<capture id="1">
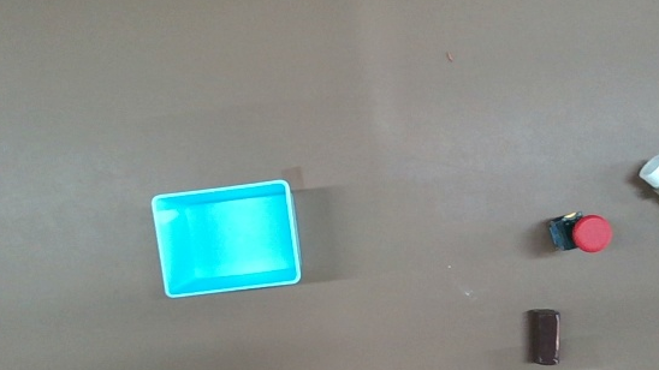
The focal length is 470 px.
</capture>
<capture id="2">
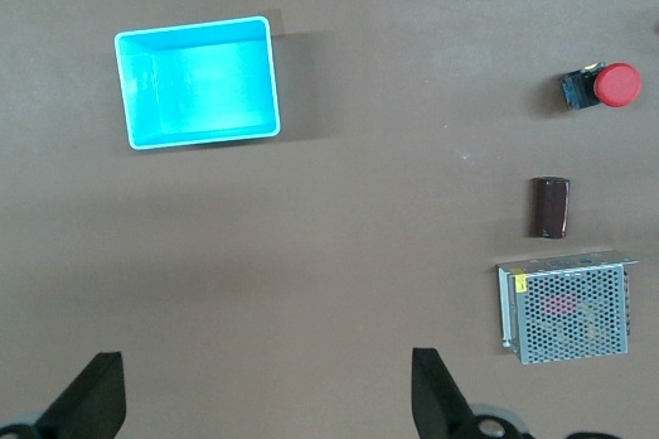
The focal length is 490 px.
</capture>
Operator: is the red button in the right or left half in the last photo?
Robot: Right.
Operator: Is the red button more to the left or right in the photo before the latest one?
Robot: Right.
